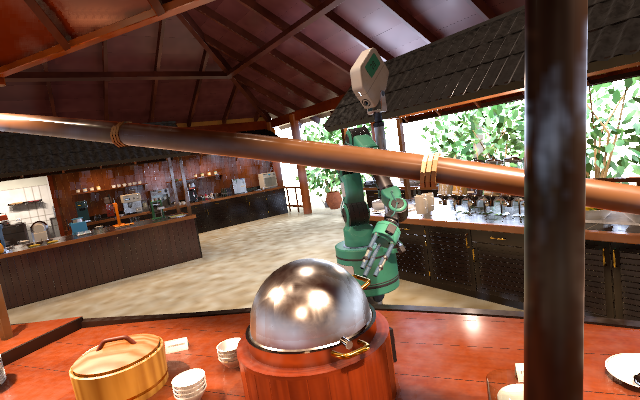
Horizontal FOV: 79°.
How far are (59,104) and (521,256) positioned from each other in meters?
9.65

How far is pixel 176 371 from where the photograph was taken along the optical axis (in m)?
1.61

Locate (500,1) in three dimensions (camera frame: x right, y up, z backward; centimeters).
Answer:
(250.6, 275.6, -541.8)

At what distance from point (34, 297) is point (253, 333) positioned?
21.916 feet

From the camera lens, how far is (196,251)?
7.58 meters

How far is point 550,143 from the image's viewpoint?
0.46 metres

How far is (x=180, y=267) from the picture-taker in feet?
23.34

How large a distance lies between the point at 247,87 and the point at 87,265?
20.597 ft

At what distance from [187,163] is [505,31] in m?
9.41

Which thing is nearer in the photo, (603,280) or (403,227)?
(603,280)

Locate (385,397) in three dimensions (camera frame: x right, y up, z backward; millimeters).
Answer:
(196, -591, -1168)

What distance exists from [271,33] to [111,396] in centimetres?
761.7

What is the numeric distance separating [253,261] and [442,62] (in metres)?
4.44

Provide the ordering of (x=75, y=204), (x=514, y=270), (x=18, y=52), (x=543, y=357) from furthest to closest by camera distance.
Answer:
1. (x=75, y=204)
2. (x=514, y=270)
3. (x=18, y=52)
4. (x=543, y=357)

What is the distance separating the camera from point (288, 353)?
110.0cm

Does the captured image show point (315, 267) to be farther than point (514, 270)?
No

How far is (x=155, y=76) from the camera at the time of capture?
875.8 cm

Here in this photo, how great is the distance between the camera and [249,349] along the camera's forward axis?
1.24m

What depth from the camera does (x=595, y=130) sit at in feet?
21.26

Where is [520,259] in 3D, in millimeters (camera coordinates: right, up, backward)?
(1769, -525, -3443)

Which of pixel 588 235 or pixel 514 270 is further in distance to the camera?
pixel 514 270

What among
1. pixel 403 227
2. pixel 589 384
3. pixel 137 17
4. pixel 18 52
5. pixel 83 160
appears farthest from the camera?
pixel 83 160

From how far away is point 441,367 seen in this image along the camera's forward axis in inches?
53.74
